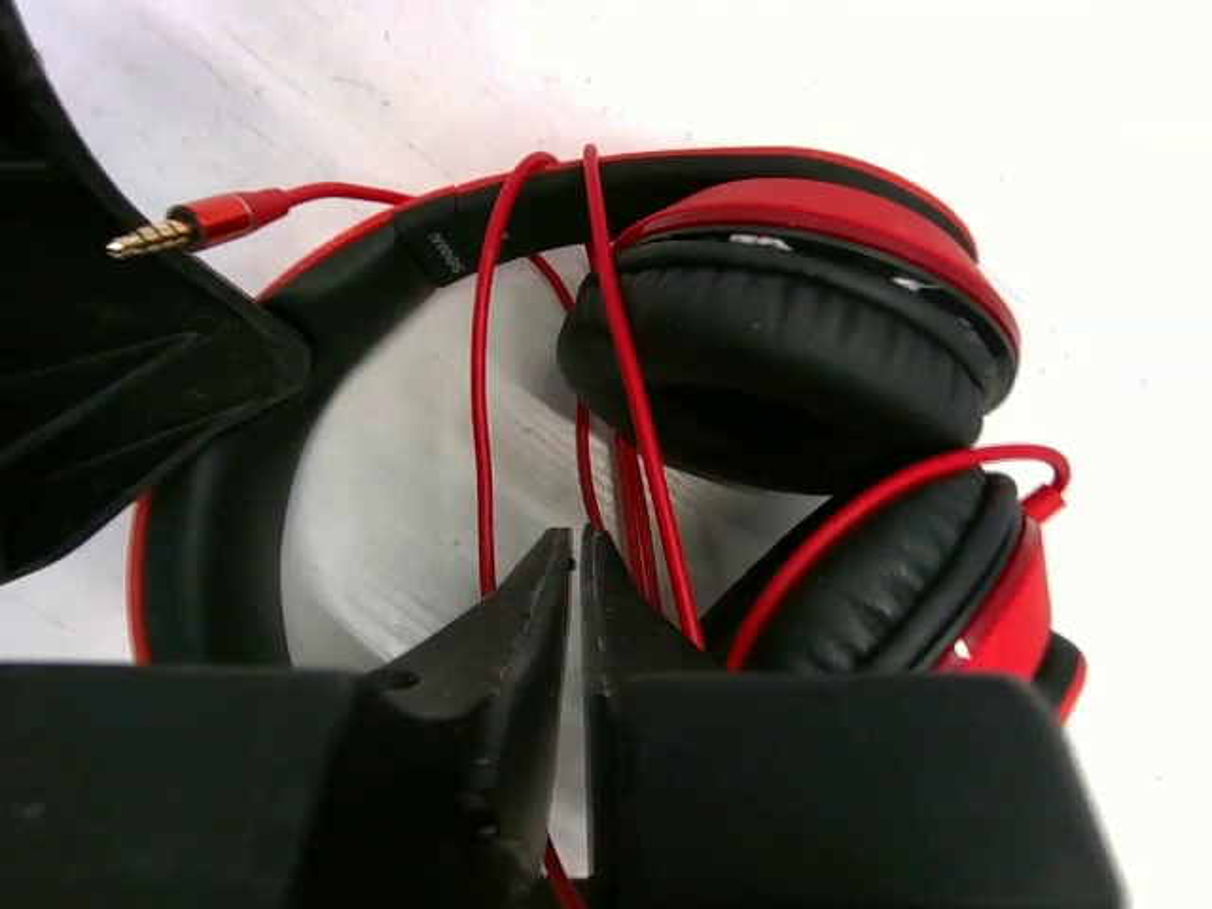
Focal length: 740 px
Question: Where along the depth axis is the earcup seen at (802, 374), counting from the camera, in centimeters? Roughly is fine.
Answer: approximately 12 cm

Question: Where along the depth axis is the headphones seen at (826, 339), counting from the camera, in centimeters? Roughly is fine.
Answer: approximately 12 cm

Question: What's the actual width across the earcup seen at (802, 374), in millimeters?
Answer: approximately 61 mm

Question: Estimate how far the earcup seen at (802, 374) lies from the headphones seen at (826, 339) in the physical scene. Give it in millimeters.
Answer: approximately 6 mm

